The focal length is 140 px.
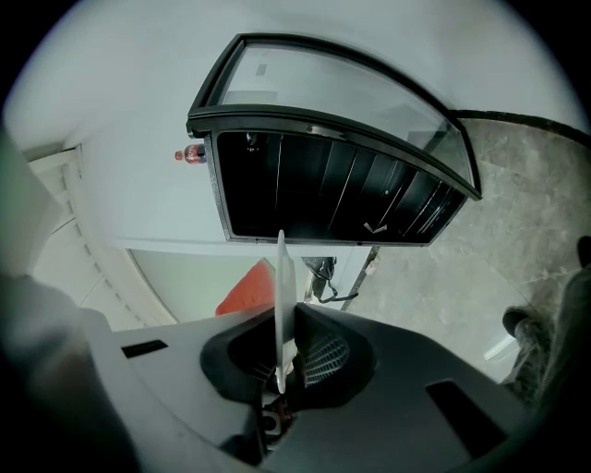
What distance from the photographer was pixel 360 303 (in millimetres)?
1191

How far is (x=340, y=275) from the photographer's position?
3.591 ft

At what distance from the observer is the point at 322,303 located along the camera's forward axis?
132.8 cm

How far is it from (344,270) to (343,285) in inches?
8.88

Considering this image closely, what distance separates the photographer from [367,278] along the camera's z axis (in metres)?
1.14

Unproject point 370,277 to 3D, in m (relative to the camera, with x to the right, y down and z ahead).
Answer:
(0.648, 0.382, 1.092)

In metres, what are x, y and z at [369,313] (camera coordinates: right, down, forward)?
(0.654, 0.708, 1.049)

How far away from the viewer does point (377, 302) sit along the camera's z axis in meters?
0.98

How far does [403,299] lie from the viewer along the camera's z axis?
74.9 cm

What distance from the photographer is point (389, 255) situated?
2.996ft

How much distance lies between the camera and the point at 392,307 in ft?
2.70

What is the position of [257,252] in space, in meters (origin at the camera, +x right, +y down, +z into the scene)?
(-0.228, 0.115, 0.810)

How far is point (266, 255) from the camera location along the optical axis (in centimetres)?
82.8
